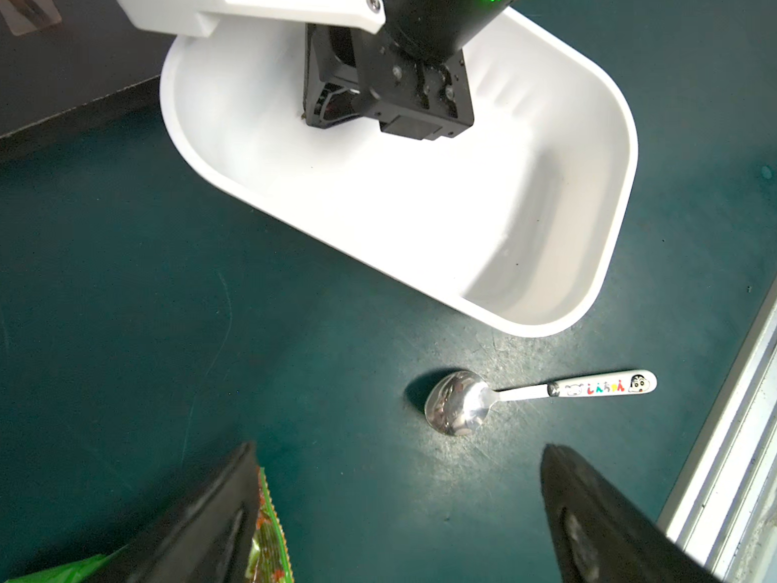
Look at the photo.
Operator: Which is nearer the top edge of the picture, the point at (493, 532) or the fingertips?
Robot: the fingertips
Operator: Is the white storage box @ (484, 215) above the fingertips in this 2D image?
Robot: yes
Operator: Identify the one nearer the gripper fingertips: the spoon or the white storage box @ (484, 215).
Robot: the spoon
